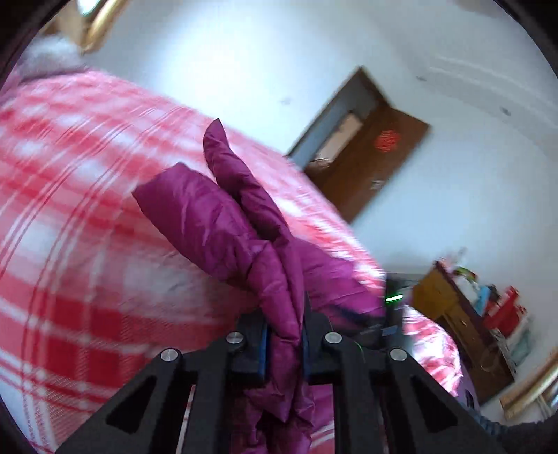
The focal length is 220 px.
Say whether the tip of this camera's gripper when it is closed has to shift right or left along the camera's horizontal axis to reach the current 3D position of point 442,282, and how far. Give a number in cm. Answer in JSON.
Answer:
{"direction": "right", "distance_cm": 111.8}

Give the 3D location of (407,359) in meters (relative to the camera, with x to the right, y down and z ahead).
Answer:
(0.047, 0.045, 0.062)

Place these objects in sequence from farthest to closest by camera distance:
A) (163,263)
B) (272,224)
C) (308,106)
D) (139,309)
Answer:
(308,106)
(163,263)
(139,309)
(272,224)

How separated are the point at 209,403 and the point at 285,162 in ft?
4.073

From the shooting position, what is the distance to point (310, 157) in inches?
153.05

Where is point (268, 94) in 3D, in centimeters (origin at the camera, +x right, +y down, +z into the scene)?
(-14.1, -152.3, 188.9)

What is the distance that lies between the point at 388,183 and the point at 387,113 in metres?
1.080

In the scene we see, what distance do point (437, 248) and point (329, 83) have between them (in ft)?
7.003

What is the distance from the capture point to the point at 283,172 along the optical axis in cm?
93.0

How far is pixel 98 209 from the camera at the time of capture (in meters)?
0.180

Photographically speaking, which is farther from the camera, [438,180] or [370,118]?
[370,118]

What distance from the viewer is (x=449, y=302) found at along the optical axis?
1.080 metres

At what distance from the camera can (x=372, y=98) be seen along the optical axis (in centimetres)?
252.2

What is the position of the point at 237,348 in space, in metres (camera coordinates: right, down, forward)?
(-0.017, 0.041, 0.074)

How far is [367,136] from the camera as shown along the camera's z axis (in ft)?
8.244

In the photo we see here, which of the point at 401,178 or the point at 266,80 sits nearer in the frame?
the point at 266,80

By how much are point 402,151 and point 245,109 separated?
1825mm

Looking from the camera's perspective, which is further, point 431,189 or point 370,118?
point 370,118

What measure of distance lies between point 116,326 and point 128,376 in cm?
4.1

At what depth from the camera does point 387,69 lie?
1.859m

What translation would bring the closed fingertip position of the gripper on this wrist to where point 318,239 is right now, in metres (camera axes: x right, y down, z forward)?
(0.099, -0.038, 0.433)

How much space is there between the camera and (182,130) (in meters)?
0.569

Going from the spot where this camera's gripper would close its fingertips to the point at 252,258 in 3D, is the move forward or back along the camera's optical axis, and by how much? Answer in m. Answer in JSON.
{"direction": "back", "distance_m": 0.027}

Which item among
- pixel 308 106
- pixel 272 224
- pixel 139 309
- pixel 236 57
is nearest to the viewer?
pixel 272 224

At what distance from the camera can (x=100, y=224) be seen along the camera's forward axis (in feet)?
0.560

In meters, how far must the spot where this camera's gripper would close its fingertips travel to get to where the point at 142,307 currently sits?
0.118

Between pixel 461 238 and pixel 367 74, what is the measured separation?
2.151 meters
